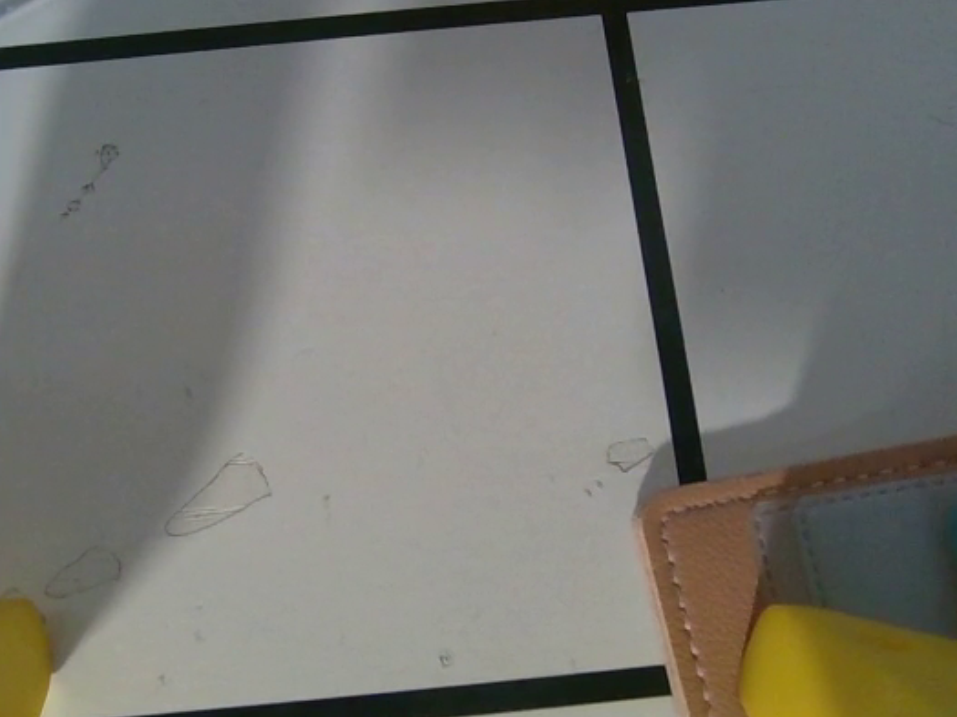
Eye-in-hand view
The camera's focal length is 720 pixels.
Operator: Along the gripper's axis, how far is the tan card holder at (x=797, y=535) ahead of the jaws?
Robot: 0.7 centimeters or so.
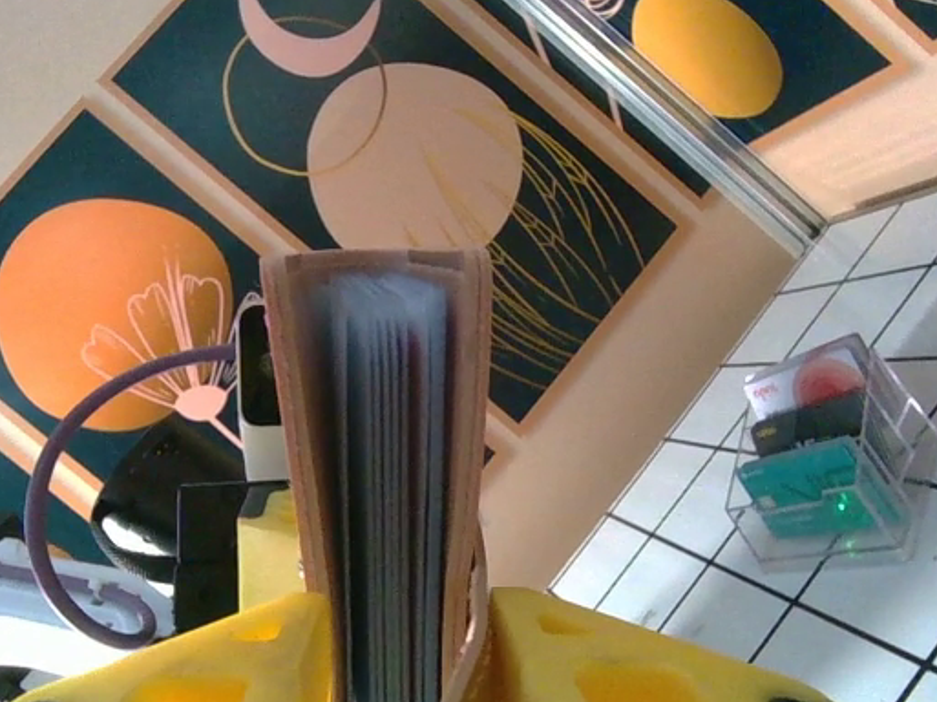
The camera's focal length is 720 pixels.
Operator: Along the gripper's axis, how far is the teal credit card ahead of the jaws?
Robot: 28.6 centimeters or so.
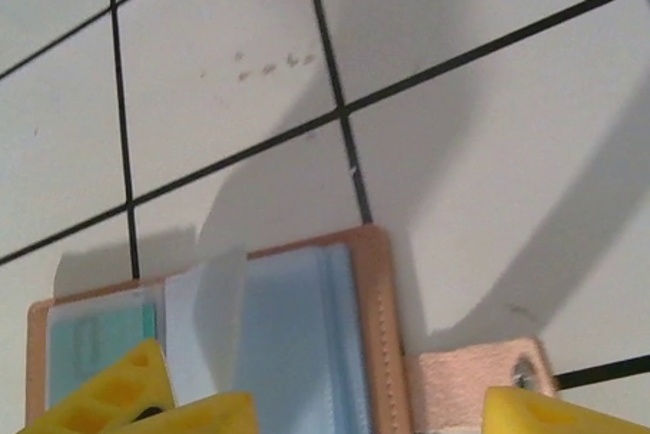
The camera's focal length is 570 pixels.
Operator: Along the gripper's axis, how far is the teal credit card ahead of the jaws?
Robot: 10.5 centimeters or so.
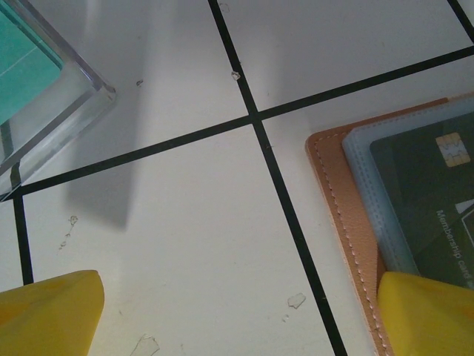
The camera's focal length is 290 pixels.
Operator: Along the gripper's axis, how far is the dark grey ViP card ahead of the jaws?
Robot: 2.3 centimeters or so.
